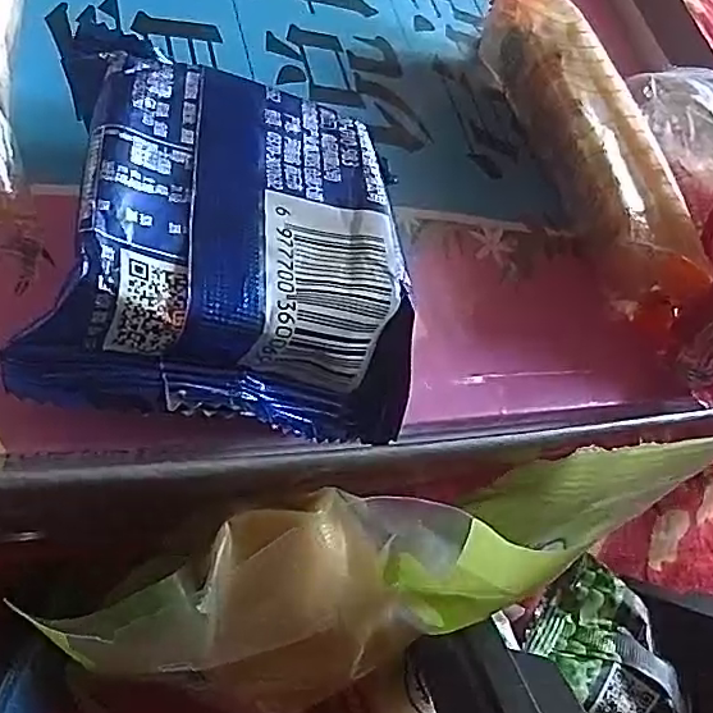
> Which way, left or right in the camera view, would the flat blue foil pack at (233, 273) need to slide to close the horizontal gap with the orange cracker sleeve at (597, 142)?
Right.
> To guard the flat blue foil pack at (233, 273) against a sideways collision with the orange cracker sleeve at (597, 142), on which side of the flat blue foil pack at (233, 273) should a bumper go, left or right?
Right.
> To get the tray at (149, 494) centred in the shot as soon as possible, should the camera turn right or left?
Left.
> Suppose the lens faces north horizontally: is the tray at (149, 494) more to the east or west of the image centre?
West.
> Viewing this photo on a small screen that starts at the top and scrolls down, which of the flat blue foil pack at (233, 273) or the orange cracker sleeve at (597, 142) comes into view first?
The orange cracker sleeve.
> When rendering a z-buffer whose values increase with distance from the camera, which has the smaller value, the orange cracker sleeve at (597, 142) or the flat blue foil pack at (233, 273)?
The flat blue foil pack.
